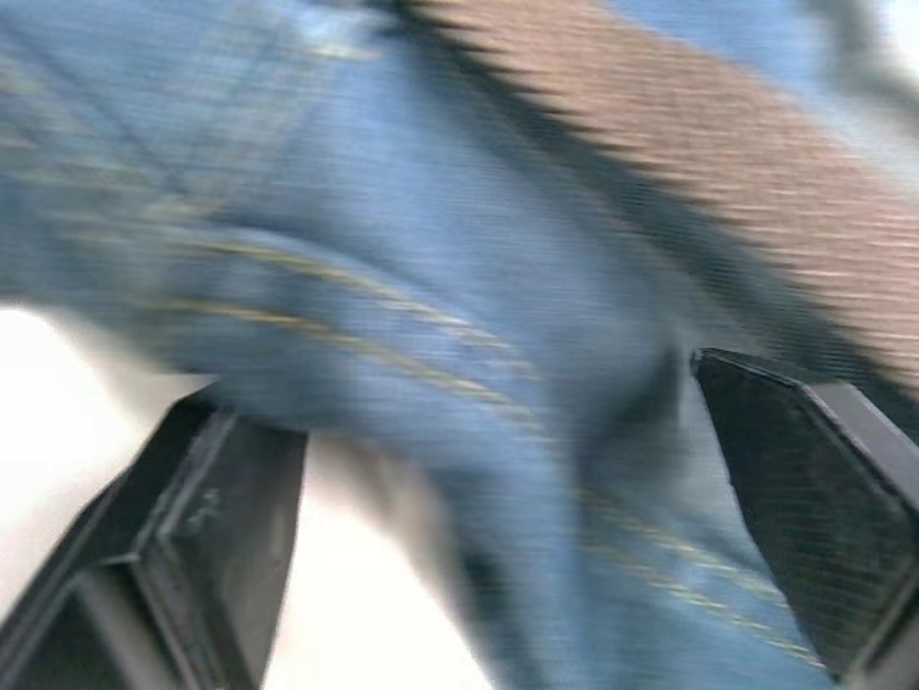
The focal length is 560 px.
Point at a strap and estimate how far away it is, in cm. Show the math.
Pixel: (722, 143)
Edges: (667, 190), (753, 77)
Apparent span = sqrt((753 - 667)^2 + (190 - 77)^2) = 142 px
Actual span ≈ 2.0 cm
Depth = focal length * actual span / apparent span = 560 * 2.0 / 142 = 7.9 cm
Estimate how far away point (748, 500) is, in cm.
8.3
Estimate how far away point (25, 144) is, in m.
0.066
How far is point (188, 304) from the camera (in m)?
0.067
